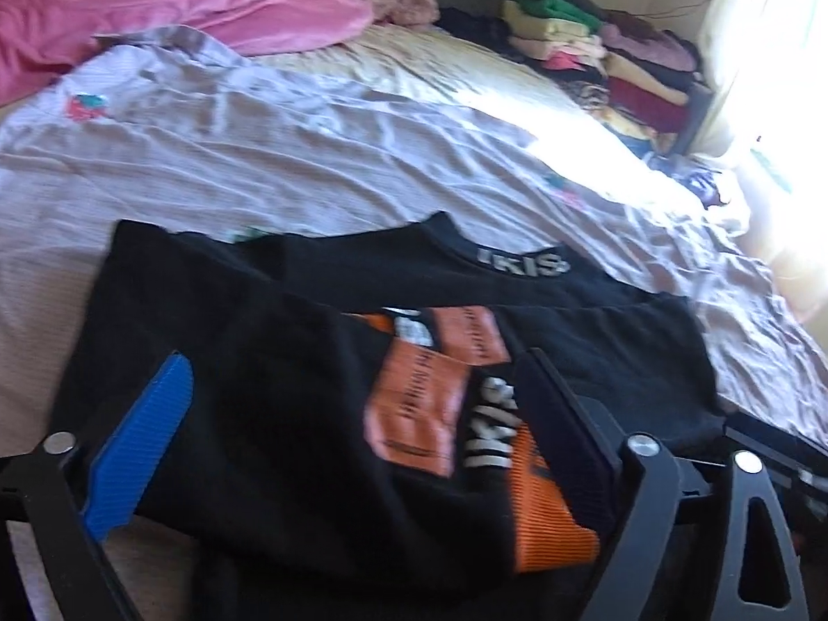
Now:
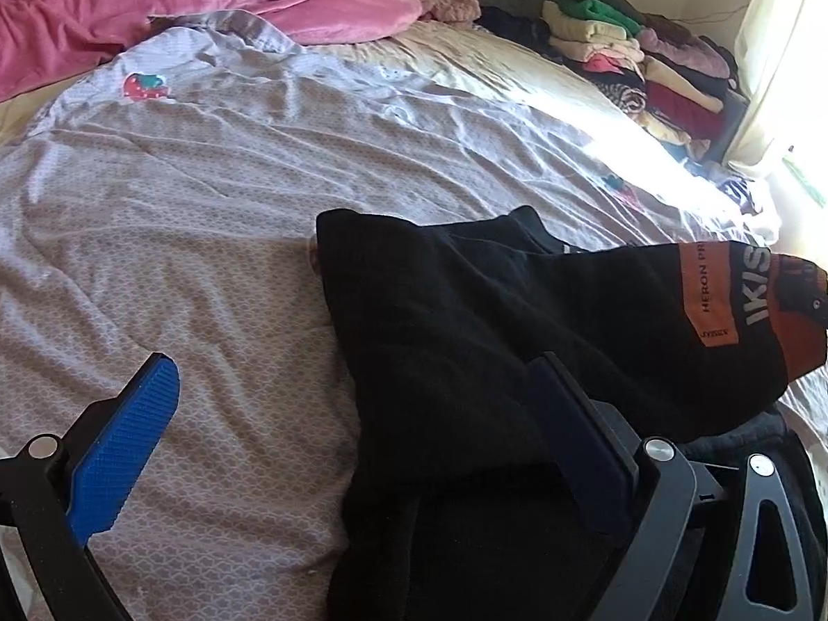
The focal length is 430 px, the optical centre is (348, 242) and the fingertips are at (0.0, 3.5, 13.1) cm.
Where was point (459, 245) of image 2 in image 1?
[366, 253]
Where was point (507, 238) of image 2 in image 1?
[413, 244]
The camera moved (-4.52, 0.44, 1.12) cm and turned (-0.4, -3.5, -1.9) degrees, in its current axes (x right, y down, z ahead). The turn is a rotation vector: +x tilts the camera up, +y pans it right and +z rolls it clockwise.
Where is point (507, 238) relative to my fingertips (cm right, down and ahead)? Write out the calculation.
Match in image 1: (413, 244)
Lens distortion: too large to triangulate
Estimated depth ≈ 27.8 cm
Right of the camera ≈ 10.8 cm
Down from the camera ≈ -0.3 cm
Offset = (right, down, depth) - fingertips = (10.8, -0.3, 27.8) - (0.0, 3.5, 13.1) = (10.8, -3.8, 14.7) cm
Is that point where the fingertips would close? no
